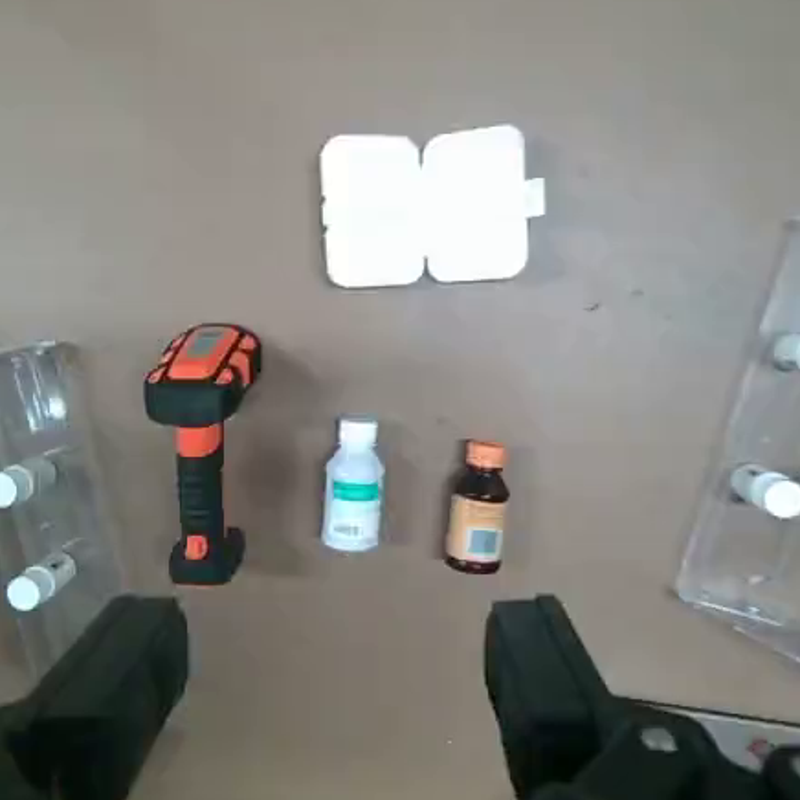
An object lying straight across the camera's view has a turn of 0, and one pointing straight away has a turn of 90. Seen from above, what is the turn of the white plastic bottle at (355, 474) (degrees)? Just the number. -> 85
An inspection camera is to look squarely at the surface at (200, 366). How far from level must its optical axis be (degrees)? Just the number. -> 20
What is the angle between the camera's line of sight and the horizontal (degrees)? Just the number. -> 82
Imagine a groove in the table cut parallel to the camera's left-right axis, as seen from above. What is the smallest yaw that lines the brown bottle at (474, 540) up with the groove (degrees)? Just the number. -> 84
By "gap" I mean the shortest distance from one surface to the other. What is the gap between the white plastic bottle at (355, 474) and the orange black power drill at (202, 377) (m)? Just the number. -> 0.06
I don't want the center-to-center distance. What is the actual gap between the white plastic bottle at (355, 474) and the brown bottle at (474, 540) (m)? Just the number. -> 0.05
